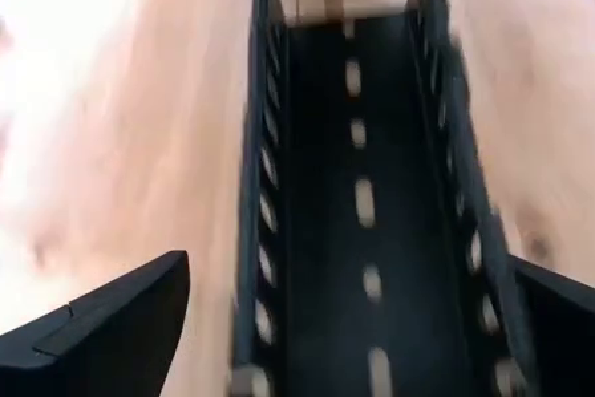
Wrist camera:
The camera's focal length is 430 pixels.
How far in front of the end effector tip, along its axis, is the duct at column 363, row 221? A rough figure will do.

1 inch

